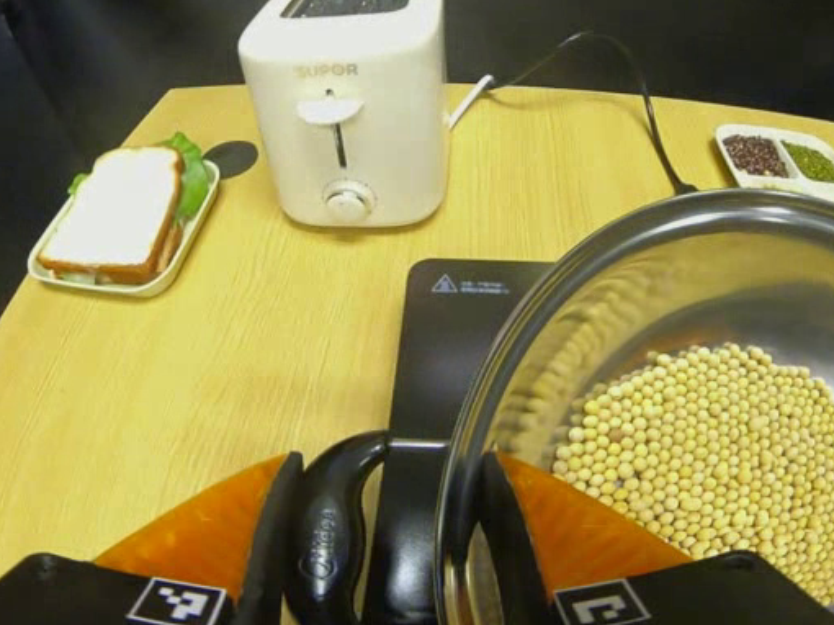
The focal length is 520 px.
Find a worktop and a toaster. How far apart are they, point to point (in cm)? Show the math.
Worktop: pixel (149, 380), depth ≈ 27.4 cm
Toaster: pixel (345, 94), depth ≈ 27.3 cm
Offset across the image ≈ 21.9 cm
Depth offset = 27.4 − 27.3 = 0.1 cm
Straight-line distance = √(offset across the image² + depth offset²) = √(21.9² + 0.1²) = 21.9 cm
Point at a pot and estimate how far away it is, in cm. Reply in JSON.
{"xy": [754, 413], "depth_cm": 18.3}
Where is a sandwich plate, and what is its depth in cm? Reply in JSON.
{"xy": [125, 220], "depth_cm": 31.5}
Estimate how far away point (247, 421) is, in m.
0.257
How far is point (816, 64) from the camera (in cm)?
48.1
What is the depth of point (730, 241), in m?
0.181
